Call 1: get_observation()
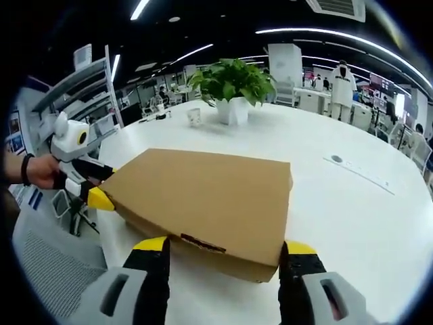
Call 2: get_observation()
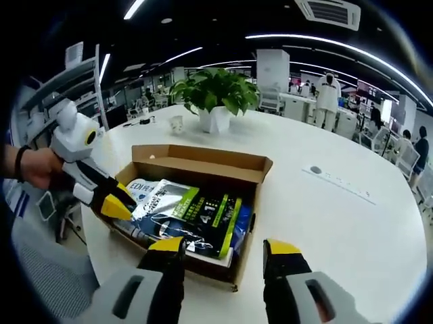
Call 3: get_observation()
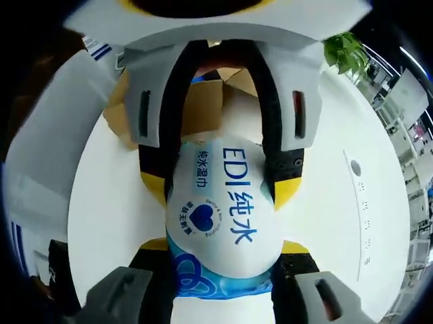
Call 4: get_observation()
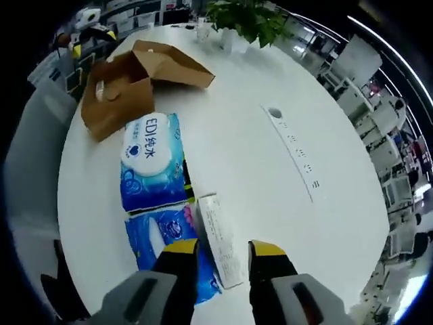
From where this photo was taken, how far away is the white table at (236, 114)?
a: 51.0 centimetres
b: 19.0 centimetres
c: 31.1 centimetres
c
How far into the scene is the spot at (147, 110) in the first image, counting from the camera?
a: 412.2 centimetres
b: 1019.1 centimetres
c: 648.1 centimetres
a
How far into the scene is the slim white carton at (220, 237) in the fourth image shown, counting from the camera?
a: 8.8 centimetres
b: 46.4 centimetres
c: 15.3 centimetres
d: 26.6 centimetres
c
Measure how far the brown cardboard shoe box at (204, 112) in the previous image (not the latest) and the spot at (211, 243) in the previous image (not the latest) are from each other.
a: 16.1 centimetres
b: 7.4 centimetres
a
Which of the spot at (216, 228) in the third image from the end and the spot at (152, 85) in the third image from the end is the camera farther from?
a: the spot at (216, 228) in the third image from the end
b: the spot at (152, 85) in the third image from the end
b
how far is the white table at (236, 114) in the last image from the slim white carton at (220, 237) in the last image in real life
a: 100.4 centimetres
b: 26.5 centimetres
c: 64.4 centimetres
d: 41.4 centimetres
b
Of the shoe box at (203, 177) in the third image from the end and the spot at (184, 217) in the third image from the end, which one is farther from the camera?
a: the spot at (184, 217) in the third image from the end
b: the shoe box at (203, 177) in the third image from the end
b
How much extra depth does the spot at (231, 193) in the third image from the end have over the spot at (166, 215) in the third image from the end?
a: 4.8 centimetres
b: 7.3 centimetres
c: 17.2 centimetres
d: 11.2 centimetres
a
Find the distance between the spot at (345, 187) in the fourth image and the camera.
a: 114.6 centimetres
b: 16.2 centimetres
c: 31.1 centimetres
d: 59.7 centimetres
c
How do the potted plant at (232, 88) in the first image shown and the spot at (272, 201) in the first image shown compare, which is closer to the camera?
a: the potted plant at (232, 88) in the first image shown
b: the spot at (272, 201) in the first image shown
b
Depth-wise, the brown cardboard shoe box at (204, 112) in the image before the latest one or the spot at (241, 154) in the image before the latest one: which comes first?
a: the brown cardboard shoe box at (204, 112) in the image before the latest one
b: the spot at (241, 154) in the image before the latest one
b
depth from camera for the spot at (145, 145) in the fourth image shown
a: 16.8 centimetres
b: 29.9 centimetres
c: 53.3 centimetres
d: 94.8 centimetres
a
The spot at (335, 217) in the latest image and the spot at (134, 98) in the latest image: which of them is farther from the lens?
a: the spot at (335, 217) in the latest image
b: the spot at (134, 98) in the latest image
a
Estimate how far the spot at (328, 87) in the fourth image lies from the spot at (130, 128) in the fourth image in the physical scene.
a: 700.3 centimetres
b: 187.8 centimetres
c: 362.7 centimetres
c
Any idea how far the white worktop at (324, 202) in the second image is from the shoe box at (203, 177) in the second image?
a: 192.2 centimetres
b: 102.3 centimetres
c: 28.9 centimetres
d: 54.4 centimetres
c
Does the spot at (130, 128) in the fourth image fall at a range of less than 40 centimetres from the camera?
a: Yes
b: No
a
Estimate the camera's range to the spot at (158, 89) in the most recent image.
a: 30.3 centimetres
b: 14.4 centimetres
a
